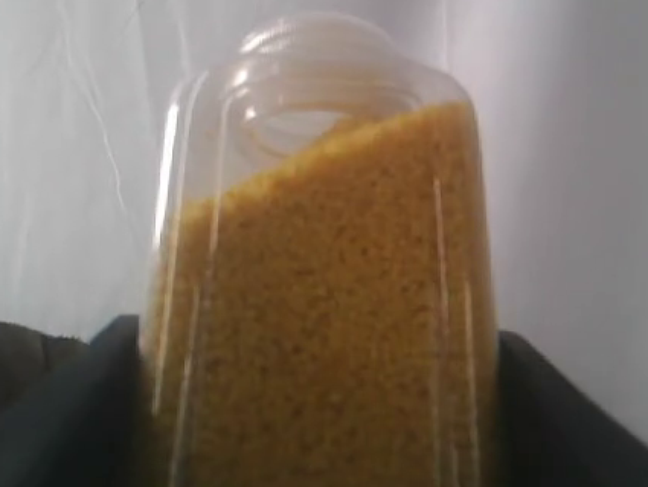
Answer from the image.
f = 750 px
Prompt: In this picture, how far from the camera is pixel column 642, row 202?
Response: 16.5 inches

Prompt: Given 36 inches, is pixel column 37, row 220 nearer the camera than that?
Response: yes

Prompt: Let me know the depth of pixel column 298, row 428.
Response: 3.6 inches

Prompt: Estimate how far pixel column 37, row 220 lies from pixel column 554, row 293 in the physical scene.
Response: 17.8 inches

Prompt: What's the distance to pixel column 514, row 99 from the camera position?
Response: 17.5 inches

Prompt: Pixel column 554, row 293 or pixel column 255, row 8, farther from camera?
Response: pixel column 255, row 8

